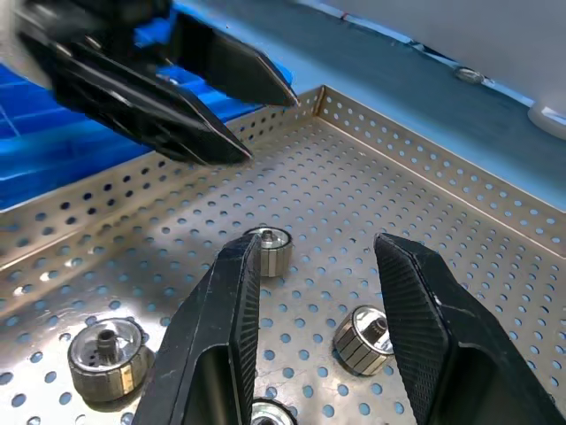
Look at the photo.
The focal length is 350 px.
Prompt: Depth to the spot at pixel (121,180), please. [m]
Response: 0.251 m

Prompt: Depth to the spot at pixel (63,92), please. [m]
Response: 0.132 m

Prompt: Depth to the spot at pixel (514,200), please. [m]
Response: 0.327 m

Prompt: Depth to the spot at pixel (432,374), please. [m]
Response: 0.066 m

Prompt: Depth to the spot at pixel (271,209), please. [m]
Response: 0.296 m

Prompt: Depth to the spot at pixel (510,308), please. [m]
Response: 0.270 m

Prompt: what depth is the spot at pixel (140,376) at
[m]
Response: 0.176 m

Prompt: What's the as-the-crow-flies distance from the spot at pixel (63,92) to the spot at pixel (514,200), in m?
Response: 0.367 m

